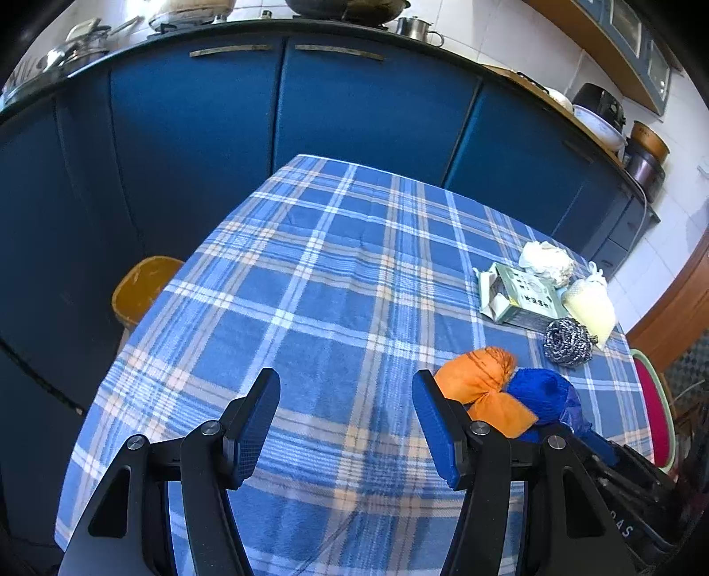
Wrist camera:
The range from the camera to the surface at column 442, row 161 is 52.0 cm.
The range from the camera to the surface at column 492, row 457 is 6.0 cm.
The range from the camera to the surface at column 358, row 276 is 22.6 cm.
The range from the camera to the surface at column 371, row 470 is 13.0 cm.
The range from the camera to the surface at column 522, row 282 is 22.2 cm.
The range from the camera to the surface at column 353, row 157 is 50.5 cm.
